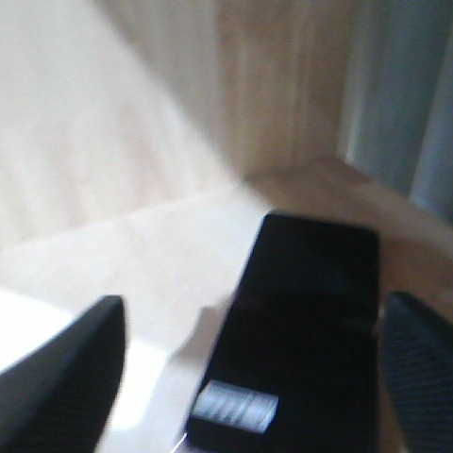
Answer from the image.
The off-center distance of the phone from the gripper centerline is 16 millimeters to the right.
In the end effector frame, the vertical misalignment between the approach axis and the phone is 79 millimeters down.
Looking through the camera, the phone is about 212 millimeters away.
